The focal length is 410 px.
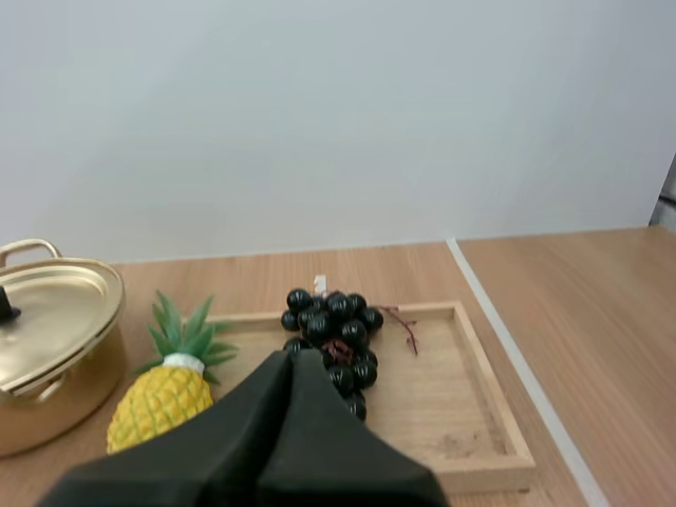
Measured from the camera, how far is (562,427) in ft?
0.938

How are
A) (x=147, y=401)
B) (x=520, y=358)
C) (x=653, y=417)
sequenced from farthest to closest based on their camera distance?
(x=520, y=358) > (x=653, y=417) > (x=147, y=401)

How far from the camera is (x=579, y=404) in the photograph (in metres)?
0.301

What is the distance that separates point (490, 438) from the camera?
0.274 m

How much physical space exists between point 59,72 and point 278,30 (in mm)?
218

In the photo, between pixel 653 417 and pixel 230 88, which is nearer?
pixel 653 417

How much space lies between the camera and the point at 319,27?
38.4 centimetres

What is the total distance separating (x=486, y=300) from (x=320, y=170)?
0.746ft

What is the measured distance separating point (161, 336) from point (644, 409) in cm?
35.5

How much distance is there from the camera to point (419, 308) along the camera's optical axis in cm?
37.0

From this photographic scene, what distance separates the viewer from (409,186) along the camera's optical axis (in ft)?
1.572

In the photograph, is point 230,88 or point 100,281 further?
point 230,88

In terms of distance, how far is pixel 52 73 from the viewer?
15.56 inches

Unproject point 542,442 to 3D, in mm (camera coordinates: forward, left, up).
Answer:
(278, -136, -126)

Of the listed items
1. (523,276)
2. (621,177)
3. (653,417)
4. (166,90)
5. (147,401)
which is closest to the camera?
(147,401)

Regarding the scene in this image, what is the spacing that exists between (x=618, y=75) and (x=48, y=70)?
574mm

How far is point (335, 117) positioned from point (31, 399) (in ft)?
1.153

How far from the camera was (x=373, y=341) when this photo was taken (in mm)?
358

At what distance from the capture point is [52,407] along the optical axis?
28.0 cm

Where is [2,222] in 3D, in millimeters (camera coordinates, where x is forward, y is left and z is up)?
(481, 403, 42)

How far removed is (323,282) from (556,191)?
301 mm

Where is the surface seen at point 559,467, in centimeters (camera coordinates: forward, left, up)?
(26.2, -14.0, -13.6)
